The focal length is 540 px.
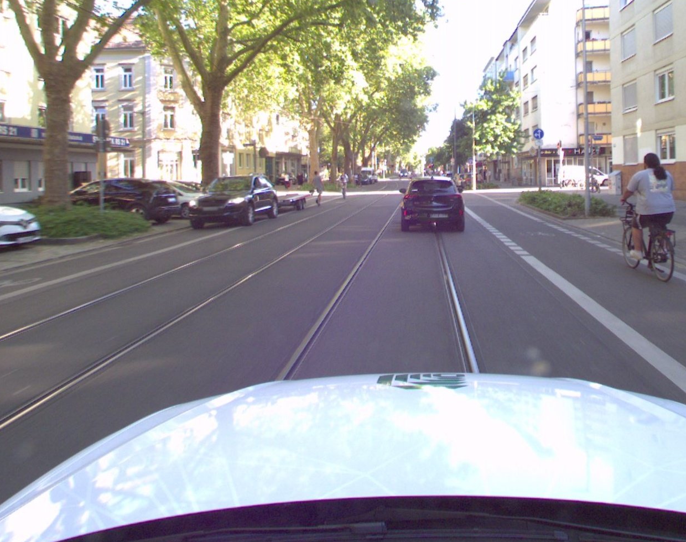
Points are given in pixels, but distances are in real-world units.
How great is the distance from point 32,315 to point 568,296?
6.38 m

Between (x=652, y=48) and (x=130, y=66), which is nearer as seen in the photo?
(x=652, y=48)

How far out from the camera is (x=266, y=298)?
7.06 m

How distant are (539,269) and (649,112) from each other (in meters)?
20.0

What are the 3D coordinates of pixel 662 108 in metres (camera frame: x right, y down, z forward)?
(14.42, -7.09, 21.68)

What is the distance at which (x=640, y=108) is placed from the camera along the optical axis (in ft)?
78.8

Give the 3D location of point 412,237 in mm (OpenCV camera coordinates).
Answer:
(1710, -803, 12701)

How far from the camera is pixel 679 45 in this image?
19.6m

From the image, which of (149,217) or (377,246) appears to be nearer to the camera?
(377,246)

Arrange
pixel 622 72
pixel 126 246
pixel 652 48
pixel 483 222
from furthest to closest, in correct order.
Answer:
1. pixel 622 72
2. pixel 652 48
3. pixel 483 222
4. pixel 126 246

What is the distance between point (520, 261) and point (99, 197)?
12167 mm

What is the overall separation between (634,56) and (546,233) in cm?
1693

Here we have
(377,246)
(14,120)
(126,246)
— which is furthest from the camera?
(14,120)

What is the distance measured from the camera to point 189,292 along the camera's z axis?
758 centimetres

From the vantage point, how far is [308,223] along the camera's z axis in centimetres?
1781

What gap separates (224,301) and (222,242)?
21.6ft

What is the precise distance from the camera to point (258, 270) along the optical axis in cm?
932

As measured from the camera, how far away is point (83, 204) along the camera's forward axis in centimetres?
1679

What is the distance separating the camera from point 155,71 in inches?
1841

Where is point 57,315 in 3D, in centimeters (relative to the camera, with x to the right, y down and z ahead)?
(-318, 42, 682)

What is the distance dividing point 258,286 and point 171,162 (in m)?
44.2

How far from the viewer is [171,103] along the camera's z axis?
157ft

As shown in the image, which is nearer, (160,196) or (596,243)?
(596,243)
